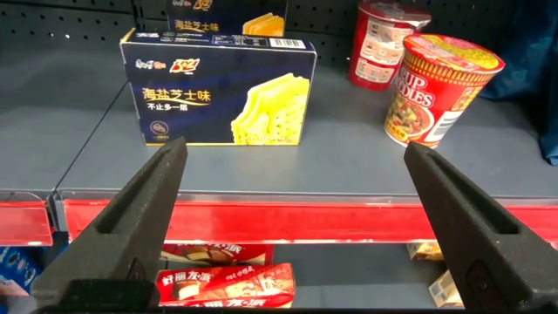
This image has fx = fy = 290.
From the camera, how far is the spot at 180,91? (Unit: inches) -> Roughly 9.7 inches from the viewpoint.
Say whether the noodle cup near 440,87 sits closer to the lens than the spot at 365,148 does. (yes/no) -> Yes
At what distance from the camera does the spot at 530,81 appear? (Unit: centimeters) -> It's 41.5 centimeters away.
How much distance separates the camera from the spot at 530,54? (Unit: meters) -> 0.403 meters from the camera.
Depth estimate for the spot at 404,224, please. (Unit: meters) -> I'd estimate 0.269 meters.
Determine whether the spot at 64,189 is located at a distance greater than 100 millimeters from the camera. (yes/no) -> Yes
